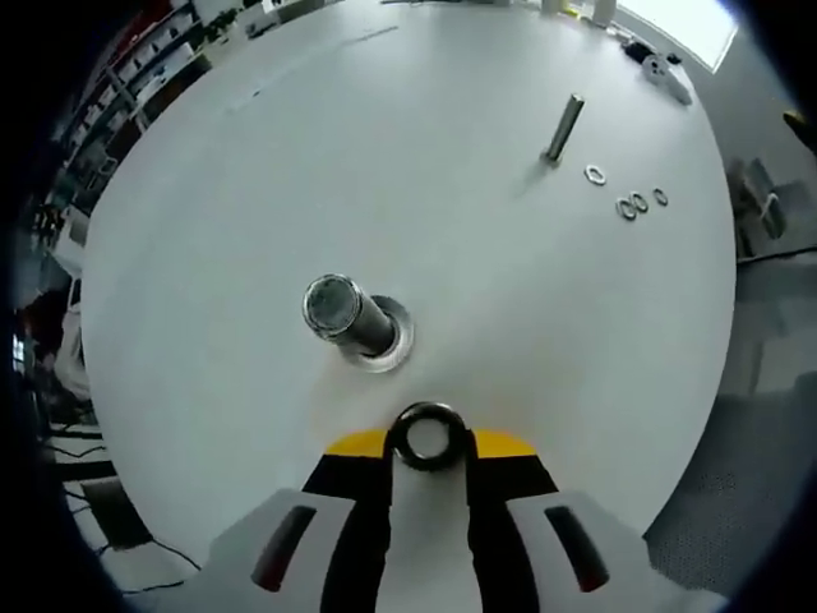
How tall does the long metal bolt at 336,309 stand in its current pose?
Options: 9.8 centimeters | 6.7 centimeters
6.7 centimeters
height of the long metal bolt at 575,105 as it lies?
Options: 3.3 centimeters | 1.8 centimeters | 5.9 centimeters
5.9 centimeters
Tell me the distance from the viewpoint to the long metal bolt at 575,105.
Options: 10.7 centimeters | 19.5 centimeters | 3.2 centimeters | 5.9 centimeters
10.7 centimeters
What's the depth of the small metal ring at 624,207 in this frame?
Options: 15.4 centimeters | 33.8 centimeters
15.4 centimeters
